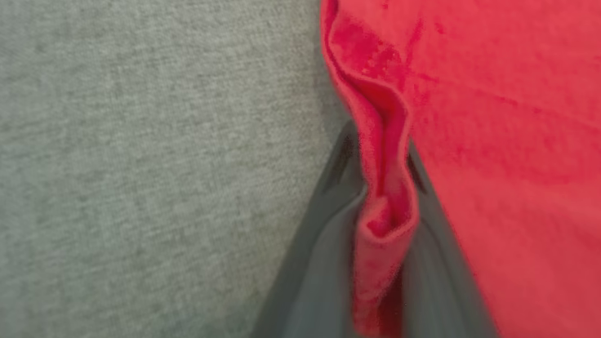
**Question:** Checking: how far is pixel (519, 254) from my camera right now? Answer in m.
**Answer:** 0.088

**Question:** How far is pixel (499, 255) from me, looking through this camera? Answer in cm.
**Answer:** 8.7

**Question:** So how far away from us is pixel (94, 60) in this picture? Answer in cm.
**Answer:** 9.6

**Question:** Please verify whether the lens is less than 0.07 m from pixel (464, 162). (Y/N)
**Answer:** N

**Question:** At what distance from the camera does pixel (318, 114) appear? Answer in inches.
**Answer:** 3.8

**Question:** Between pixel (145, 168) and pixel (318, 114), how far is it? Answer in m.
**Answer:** 0.039

